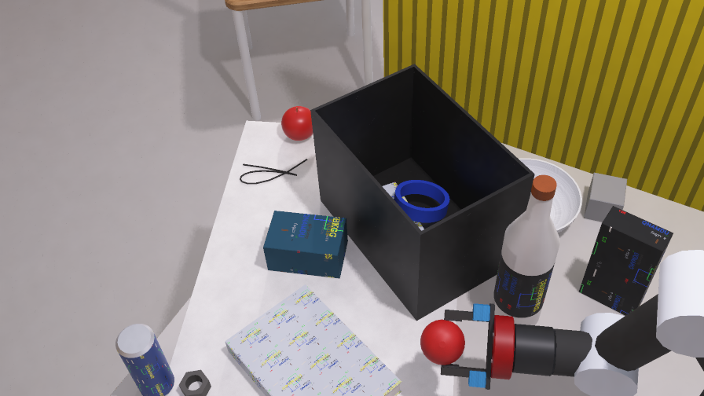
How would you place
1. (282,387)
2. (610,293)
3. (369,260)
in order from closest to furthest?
(282,387) → (610,293) → (369,260)

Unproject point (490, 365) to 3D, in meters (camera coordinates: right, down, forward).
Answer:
(0.183, 0.221, 0.985)

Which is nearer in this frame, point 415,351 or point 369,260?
point 415,351

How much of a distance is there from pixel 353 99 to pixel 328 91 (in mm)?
1368

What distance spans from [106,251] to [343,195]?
116.8 cm

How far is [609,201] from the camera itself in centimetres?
125.1

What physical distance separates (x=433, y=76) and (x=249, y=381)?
785 millimetres

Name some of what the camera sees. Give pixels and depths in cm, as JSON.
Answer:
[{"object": "box", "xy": [624, 261], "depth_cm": 108.9}, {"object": "bottle", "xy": [528, 257], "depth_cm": 101.6}, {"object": "nut", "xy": [192, 379], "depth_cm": 111.5}]

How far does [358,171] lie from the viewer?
1112 mm

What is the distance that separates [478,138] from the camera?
3.796 ft

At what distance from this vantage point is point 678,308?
0.758 m

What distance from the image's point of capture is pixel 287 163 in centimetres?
141.2

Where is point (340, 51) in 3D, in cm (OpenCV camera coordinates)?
(-4.1, -52.9, 270.1)

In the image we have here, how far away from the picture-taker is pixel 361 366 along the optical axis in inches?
43.05

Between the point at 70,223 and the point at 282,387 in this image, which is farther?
the point at 70,223

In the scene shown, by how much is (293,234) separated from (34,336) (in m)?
1.103

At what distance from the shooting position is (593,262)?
1130 mm

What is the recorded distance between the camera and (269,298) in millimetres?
1215
